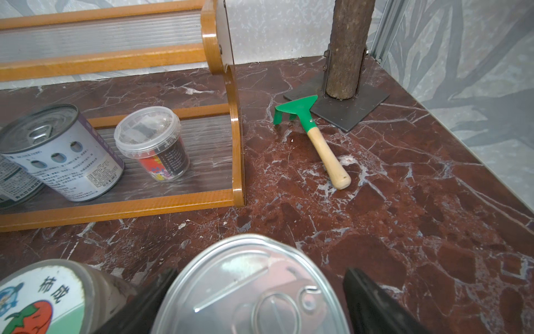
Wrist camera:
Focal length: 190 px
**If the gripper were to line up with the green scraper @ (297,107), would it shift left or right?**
From what I can see, right.

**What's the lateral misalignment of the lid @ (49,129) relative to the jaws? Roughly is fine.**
From here, 22 cm left.

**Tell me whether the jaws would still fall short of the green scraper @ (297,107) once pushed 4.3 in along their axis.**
Yes.

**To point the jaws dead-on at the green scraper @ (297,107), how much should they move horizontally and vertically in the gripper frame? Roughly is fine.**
Move 5 cm right and 4 cm up.

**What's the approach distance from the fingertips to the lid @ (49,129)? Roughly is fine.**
It's 12 cm.

